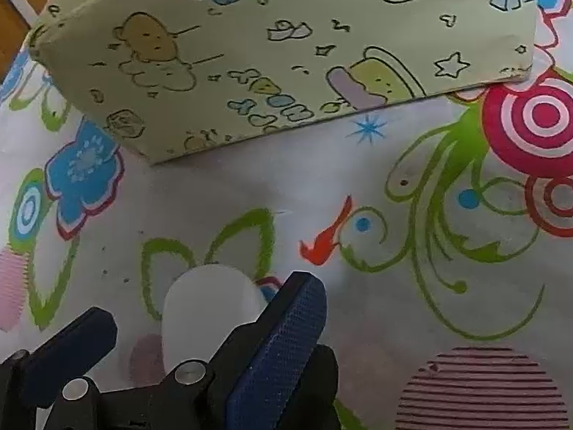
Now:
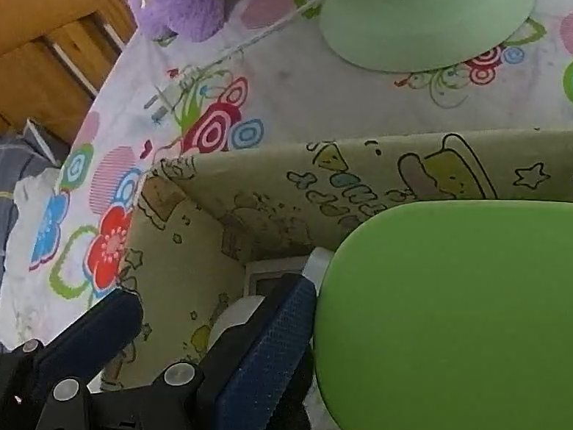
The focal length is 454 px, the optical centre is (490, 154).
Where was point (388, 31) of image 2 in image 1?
out of view
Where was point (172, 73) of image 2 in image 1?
out of view
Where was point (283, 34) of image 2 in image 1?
out of view
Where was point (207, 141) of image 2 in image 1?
out of view
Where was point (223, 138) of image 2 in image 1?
out of view
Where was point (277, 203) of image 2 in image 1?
out of view
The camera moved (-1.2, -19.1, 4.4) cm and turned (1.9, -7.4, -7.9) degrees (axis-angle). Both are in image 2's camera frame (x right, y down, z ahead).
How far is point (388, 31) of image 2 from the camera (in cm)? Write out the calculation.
Match in image 1: out of view, so can't triangulate
Estimated depth: about 30.8 cm
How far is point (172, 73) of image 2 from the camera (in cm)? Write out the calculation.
Match in image 1: out of view, so can't triangulate
Estimated depth: about 33.4 cm
